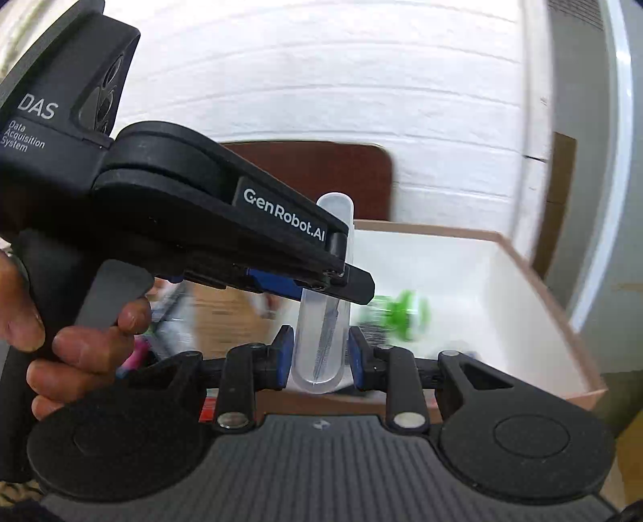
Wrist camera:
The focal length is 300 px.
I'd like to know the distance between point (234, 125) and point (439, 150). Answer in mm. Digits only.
350
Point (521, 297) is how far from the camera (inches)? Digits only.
12.4
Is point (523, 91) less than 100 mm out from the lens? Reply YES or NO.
NO
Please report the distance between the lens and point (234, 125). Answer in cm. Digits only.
47.5
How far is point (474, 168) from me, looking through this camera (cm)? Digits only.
41.6
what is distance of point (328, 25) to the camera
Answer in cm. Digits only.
36.6
